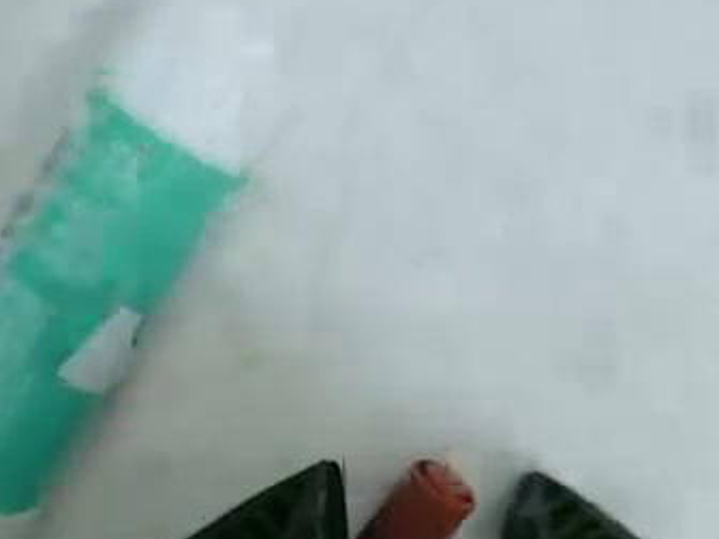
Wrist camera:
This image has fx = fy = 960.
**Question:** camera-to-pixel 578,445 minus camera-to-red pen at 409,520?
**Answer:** It's 2.1 cm deeper.

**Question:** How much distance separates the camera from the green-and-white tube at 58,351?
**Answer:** Estimated at 13.6 cm.

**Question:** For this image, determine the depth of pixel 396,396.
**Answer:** Maybe 14.9 cm.

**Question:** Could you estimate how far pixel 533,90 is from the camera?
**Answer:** 13.9 cm from the camera.

